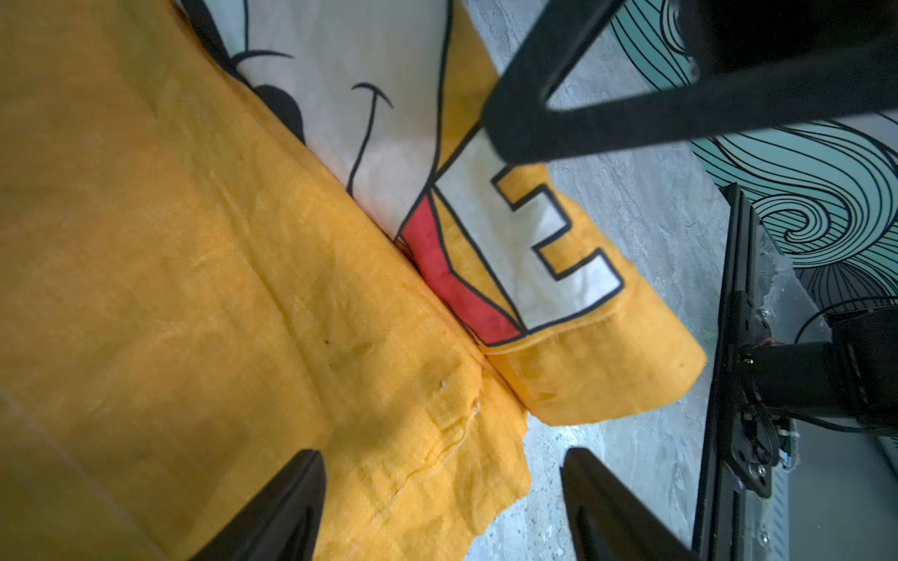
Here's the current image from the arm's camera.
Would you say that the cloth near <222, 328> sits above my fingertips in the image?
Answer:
Yes.
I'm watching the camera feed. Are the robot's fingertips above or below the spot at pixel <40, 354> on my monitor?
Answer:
Below.
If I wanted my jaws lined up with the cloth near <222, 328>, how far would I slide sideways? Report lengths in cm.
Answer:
8.9 cm left.
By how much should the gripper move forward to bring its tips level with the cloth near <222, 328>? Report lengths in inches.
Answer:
1.7 in.
